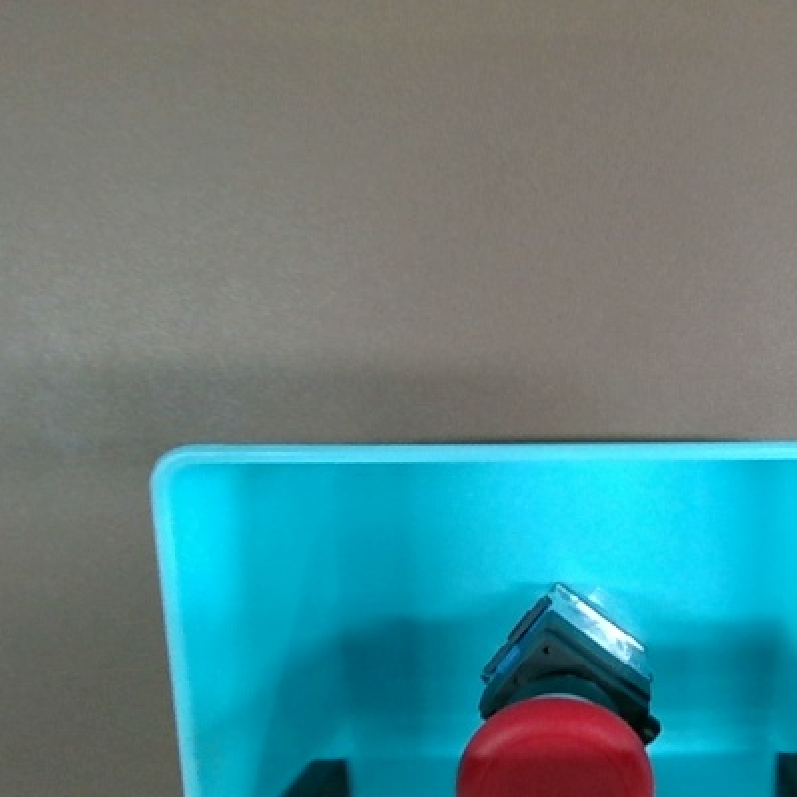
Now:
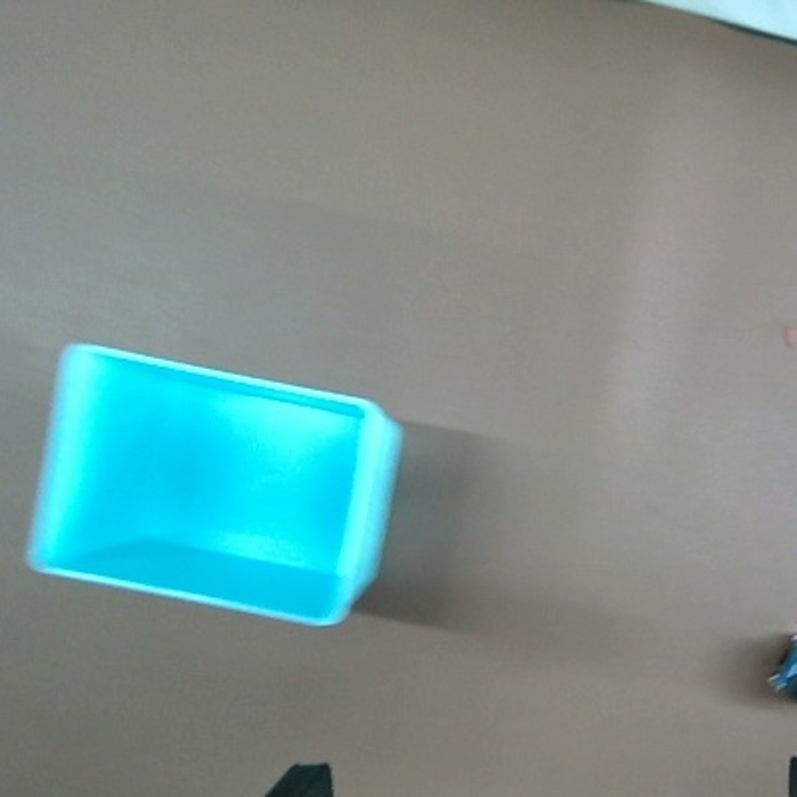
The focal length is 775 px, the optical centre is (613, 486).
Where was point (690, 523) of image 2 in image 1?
out of view
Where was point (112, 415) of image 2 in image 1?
[256, 576]
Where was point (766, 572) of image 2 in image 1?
out of view
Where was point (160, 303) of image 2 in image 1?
[267, 310]
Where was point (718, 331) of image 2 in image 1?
out of view
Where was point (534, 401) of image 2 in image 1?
out of view
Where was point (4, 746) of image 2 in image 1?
out of view
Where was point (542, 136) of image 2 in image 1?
out of view
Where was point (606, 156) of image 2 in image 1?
out of view
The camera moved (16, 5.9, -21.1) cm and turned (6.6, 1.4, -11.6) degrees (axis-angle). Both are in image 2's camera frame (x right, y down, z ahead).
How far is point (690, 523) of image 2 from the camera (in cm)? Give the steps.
Same point in image 1: out of view, so can't triangulate
Depth: about 43.2 cm
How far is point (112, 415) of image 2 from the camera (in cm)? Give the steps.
Same point in image 1: (256, 576)
Lens distortion: small
With the camera's turn undone = (256, 576) rotated by (-6.6, -1.4, 11.6) degrees = (207, 591)
Shift in y = 591 - 415 = 176 px
Pixels from centre = 591 - 486 = 105 px
Depth = (focal length * move down - pixels from centre * move ahead) / shift = (775 * 5.9 - 105 * (-21.1)) / 176 = (4572.5 - (-2215.5)) / 176 = 6788 / 176 = 38.6 cm
